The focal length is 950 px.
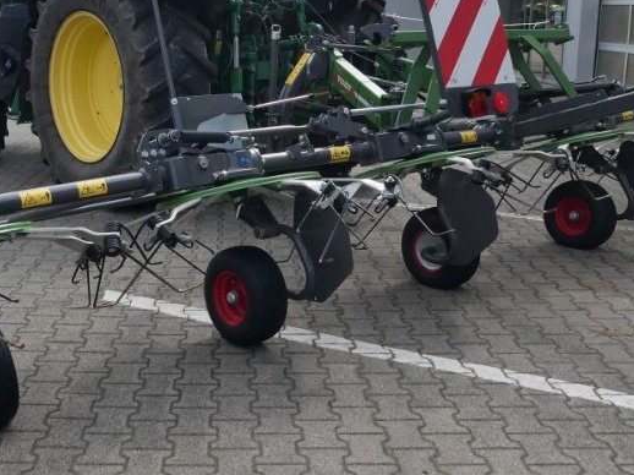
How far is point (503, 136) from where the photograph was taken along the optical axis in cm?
490

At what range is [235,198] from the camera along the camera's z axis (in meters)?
3.92

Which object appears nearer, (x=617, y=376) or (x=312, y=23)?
(x=617, y=376)

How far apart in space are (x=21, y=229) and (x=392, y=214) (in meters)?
3.78

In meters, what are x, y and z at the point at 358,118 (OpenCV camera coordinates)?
(0.24, -0.71, 5.65)

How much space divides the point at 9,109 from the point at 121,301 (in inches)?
151

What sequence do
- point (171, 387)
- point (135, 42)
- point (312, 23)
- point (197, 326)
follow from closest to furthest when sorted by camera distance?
point (171, 387), point (197, 326), point (135, 42), point (312, 23)

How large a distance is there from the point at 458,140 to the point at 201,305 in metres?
1.44

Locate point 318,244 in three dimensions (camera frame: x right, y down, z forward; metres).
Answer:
(0.00, 0.02, 3.86)

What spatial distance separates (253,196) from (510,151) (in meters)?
1.64

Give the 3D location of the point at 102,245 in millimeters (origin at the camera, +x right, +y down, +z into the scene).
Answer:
(-743, 28, 3254)

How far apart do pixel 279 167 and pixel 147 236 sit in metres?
0.62

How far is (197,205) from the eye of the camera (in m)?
3.65

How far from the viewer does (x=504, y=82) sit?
199 inches

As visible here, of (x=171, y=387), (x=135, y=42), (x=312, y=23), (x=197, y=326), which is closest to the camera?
(x=171, y=387)

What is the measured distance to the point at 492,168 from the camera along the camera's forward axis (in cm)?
452

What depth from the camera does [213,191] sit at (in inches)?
144

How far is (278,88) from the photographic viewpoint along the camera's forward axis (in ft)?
19.9

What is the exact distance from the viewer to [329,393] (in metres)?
3.56

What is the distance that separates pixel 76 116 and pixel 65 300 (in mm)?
2260

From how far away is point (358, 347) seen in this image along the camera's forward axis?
401 centimetres

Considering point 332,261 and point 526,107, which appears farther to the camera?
point 526,107
